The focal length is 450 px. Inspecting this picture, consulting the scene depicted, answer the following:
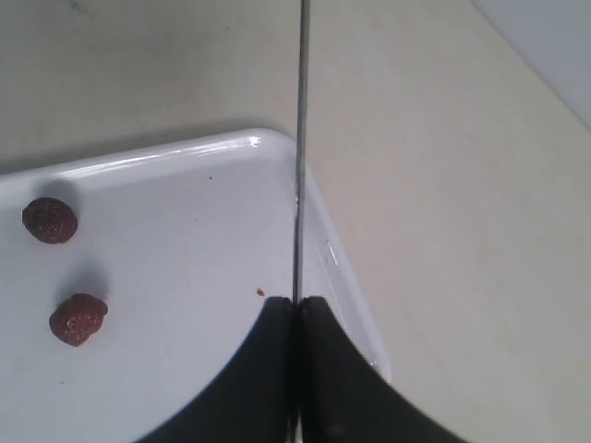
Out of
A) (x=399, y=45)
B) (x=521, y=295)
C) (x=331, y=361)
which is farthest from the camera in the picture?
(x=399, y=45)

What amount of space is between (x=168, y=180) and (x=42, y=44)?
0.17 m

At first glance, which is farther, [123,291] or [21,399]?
[123,291]

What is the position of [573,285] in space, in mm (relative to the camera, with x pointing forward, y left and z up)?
(284, -173, -51)

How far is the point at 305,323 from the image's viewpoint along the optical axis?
3.94 inches

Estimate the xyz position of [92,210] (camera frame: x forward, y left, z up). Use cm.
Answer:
(28.3, 12.4, -0.5)

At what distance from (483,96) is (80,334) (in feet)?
1.10

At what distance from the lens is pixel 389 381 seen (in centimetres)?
23.7

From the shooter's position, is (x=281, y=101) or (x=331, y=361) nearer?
(x=331, y=361)

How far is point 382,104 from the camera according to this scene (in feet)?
1.18

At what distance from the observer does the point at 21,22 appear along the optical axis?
1.241ft

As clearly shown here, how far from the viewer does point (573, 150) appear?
0.35 m

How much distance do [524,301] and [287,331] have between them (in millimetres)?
230

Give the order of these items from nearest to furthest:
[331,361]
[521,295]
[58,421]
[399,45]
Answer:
1. [331,361]
2. [58,421]
3. [521,295]
4. [399,45]

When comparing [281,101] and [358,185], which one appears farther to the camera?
[281,101]

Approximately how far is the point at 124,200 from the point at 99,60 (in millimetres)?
140

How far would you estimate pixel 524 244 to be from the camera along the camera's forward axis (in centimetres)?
29.8

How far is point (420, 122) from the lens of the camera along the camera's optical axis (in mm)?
352

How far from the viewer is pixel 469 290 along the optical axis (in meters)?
0.28

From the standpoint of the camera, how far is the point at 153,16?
1.301 ft

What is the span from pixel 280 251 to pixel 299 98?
0.431 feet

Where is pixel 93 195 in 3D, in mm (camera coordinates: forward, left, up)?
(289, 126, 5)

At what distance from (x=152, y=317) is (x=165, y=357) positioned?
0.02 m
